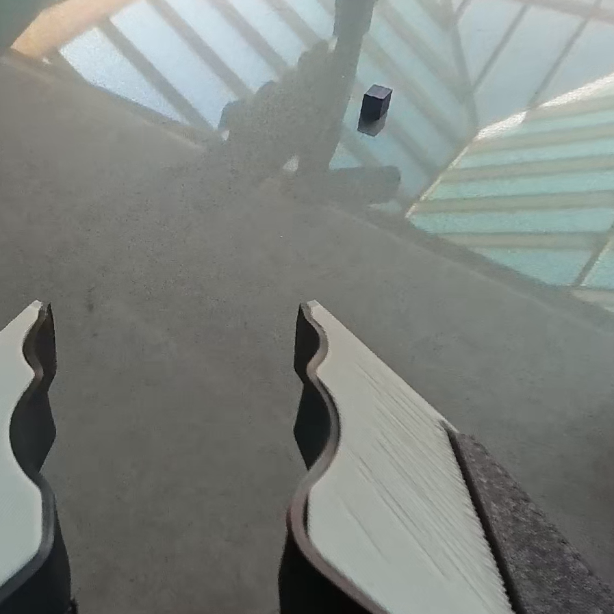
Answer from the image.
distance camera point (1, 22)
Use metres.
about 0.350m

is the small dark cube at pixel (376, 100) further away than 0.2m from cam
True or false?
true

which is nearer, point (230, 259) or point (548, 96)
point (230, 259)

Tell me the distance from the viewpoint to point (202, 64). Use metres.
about 0.325m

